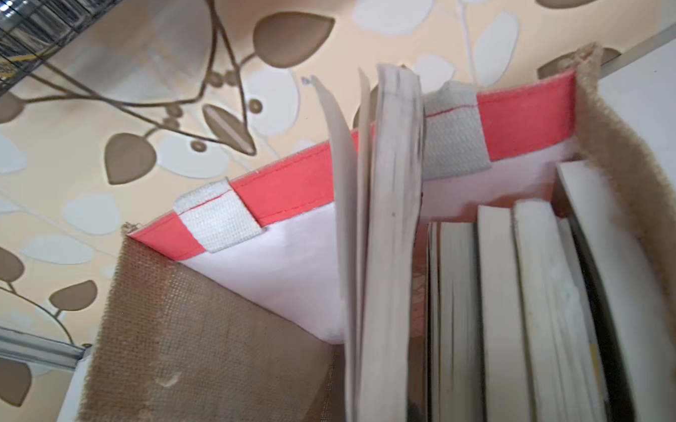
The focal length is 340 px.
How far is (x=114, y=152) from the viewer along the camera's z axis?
0.43 meters

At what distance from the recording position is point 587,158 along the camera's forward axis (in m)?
0.12

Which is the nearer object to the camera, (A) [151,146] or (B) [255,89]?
(B) [255,89]

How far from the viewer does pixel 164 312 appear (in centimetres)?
20.1

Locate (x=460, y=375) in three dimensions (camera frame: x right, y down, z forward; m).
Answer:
(0.043, 0.054, 0.111)

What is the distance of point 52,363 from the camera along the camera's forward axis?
688 millimetres

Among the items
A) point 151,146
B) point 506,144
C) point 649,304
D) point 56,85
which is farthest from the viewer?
point 151,146

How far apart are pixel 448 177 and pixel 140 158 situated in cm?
41.6

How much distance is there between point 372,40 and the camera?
0.37m

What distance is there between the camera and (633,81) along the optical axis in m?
0.35

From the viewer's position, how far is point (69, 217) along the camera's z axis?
0.50m

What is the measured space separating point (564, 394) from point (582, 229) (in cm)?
5.1

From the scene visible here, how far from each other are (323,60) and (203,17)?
0.12m

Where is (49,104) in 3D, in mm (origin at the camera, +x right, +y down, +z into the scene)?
(-295, -100, 392)

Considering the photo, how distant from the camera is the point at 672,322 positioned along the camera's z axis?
0.262 feet

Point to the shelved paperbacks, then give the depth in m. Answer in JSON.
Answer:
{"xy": [507, 360], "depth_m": 0.103}

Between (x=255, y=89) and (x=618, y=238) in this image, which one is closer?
(x=618, y=238)

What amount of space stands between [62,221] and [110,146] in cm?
15.4
